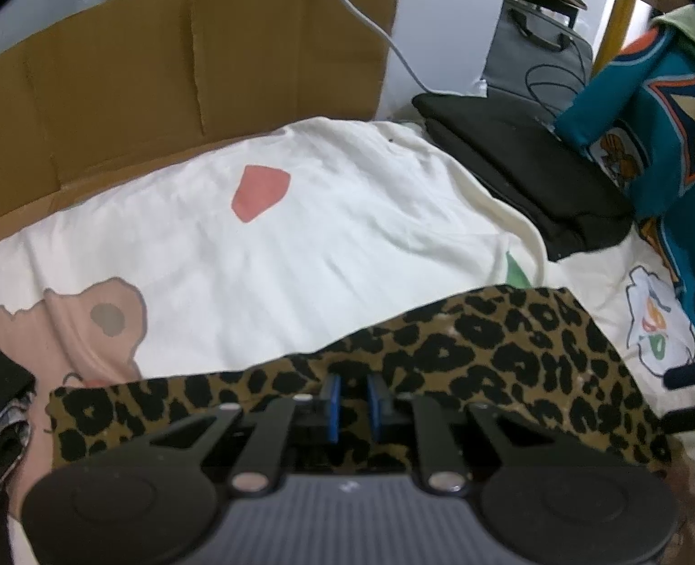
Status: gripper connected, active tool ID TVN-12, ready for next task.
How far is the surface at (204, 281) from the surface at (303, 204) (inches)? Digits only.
4.1
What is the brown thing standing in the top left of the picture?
A piece of cardboard
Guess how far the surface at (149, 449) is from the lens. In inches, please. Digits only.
2.5
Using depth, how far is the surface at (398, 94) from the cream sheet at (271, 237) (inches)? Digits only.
11.7
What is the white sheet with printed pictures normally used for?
Covering a bed
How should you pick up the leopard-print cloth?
Pinch a fold or edge of it gently and lift slowly so you don't grab the sheet underneath.
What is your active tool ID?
The active tool ID is TVN-12.
